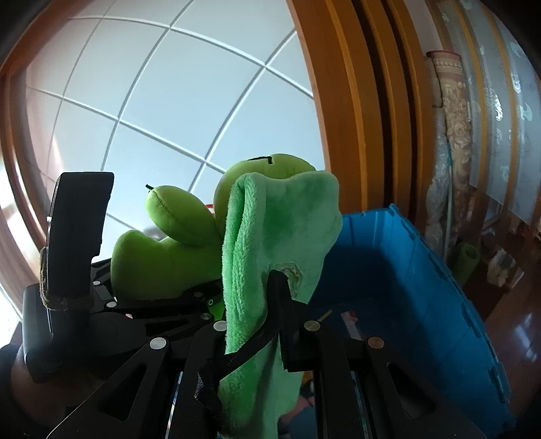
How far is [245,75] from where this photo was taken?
1.857 feet

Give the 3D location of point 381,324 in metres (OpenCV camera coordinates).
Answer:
(0.313, 0.260, 0.467)

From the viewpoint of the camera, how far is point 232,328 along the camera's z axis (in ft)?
0.232

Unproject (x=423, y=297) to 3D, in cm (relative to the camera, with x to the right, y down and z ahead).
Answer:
(28.6, 12.4, 28.6)

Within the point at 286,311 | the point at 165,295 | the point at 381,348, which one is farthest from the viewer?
the point at 165,295

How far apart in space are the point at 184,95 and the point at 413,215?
3.410 ft

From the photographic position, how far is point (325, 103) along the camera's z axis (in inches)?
21.42

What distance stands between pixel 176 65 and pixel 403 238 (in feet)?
2.813

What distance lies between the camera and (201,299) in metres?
0.132

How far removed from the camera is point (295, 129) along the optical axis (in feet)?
2.241

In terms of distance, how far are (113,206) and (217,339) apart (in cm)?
94.9

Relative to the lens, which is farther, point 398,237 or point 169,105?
point 169,105

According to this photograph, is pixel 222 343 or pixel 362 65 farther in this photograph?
pixel 362 65

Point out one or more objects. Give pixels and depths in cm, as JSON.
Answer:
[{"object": "blue plastic container", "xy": [423, 280], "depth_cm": 29.3}]

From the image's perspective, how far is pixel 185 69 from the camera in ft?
1.716

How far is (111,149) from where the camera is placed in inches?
24.18

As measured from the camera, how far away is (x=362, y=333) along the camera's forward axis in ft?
1.534

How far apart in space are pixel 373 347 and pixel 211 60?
81.0 cm
